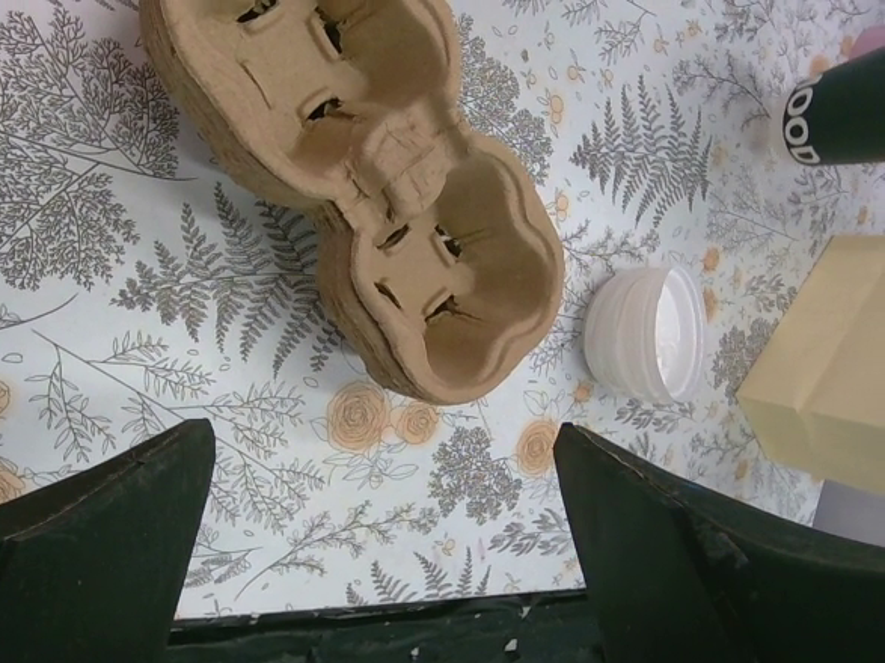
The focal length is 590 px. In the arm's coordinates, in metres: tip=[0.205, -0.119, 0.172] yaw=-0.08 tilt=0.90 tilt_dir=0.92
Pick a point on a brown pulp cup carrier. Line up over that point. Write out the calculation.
Brown pulp cup carrier: pixel (320, 101)
Going straight down, the gripper lands at: (202, 361)
Offset right in the picture ≈ 0.042 m
Offset up in the picture ≈ 0.113 m
Picture right, in the arm's axes = (cos(yaw), sin(yaw)) = (cos(-0.08), sin(-0.08)) = (0.997, -0.080)
Picture up, in the arm's axes = (-sin(yaw), cos(yaw)) = (0.080, 0.997)
Move = offset right × picture right + offset up × picture up = 0.042 × (0.997, -0.080) + 0.113 × (0.080, 0.997) = (0.051, 0.109) m
New position = tip + move = (0.205, -0.119) + (0.051, 0.109) = (0.256, -0.010) m
Distance to move = √(0.051² + 0.109²) = 0.120 m
Lined up before moving (within 0.02 m)? 0.120 ≥ 0.02, so no
